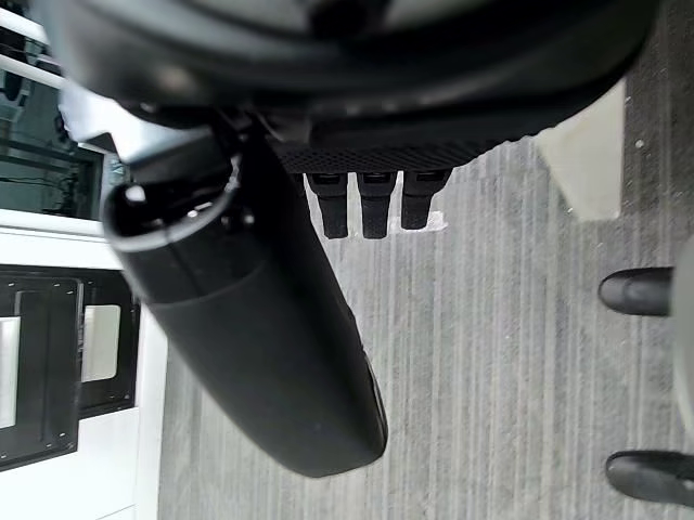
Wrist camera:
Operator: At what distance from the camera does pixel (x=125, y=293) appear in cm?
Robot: approximately 134.4 cm
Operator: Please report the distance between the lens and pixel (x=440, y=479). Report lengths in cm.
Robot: approximately 67.5 cm
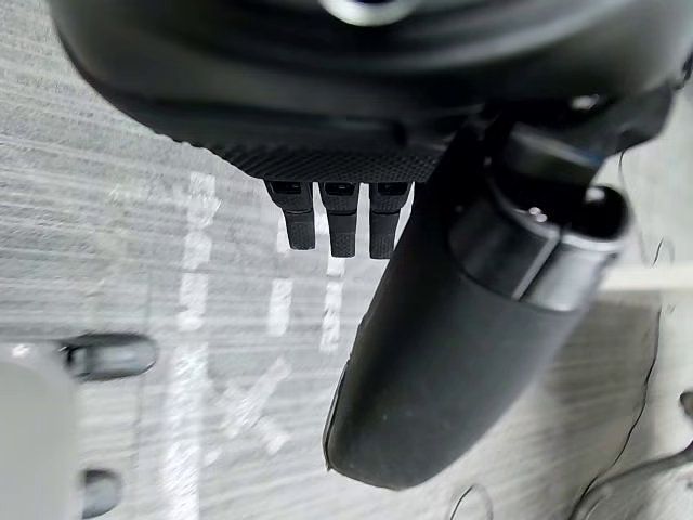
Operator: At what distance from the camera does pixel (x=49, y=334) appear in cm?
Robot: approximately 44.6 cm
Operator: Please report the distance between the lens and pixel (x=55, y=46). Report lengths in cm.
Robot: approximately 46.2 cm
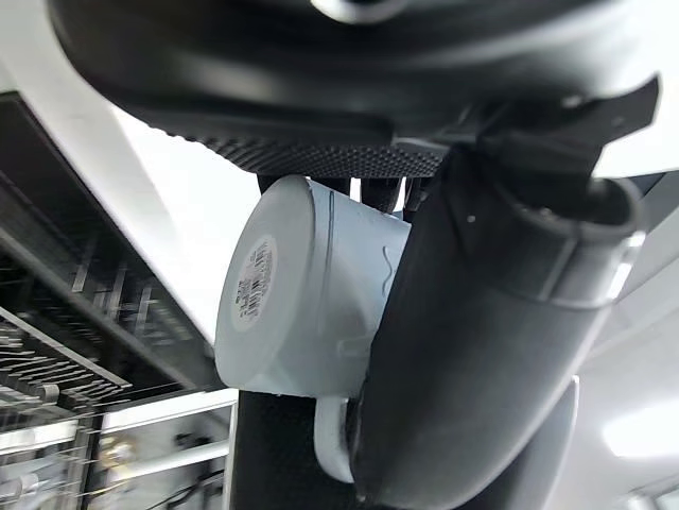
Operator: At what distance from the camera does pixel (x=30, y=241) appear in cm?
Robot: approximately 29.7 cm
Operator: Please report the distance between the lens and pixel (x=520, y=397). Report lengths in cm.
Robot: approximately 5.2 cm
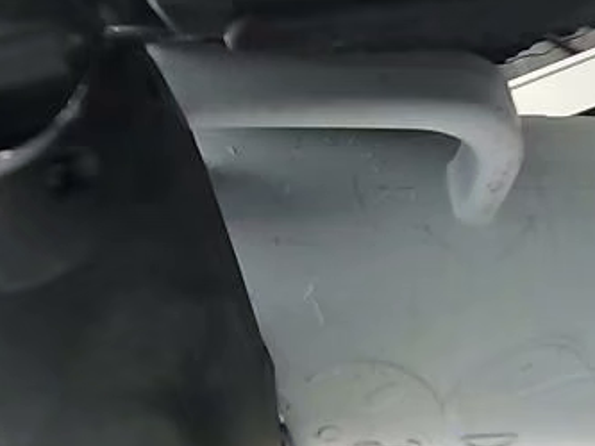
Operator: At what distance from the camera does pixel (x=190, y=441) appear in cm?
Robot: approximately 6.4 cm
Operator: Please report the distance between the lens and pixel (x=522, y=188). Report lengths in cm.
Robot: approximately 8.9 cm
